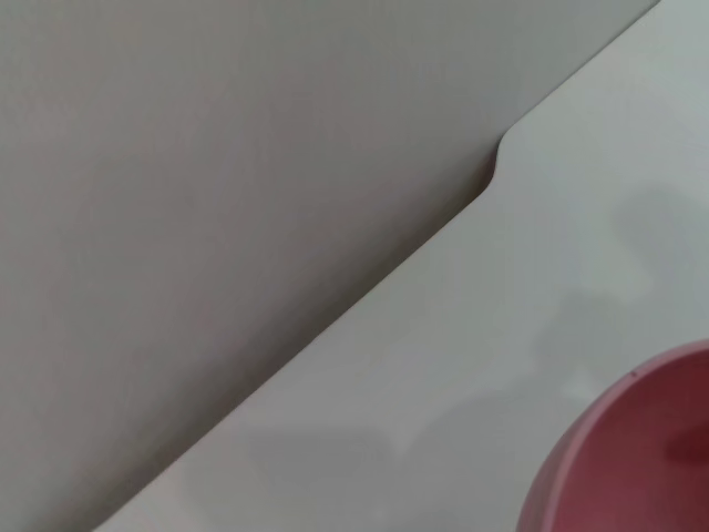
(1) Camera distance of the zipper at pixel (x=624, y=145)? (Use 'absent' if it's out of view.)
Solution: absent
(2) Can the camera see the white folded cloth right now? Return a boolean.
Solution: false
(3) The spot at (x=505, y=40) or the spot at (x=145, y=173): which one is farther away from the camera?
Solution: the spot at (x=505, y=40)
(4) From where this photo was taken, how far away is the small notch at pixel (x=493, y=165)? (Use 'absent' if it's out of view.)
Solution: 488 mm
